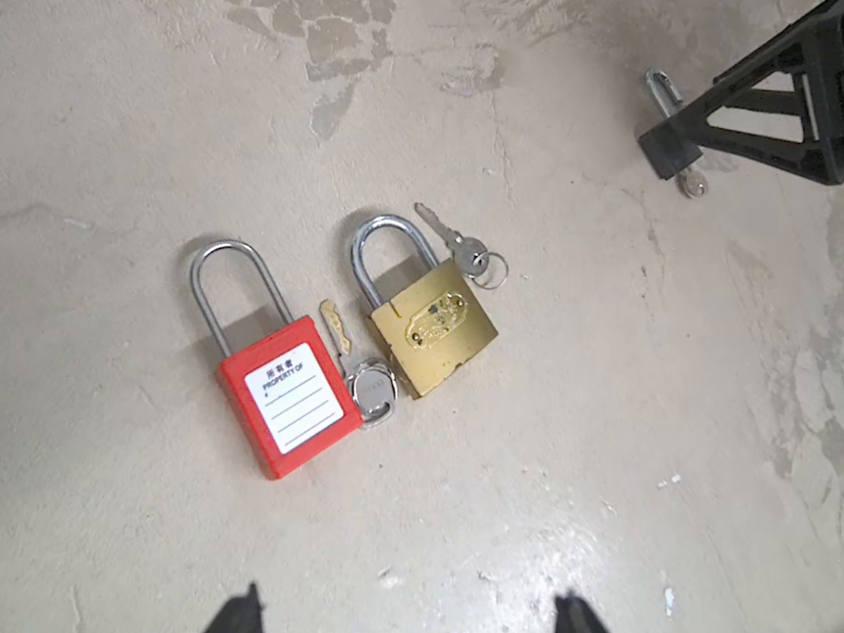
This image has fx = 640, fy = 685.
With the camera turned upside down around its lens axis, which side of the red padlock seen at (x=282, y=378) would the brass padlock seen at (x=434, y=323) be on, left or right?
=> left
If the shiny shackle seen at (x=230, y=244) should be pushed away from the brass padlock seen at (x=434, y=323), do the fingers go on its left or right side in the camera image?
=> right
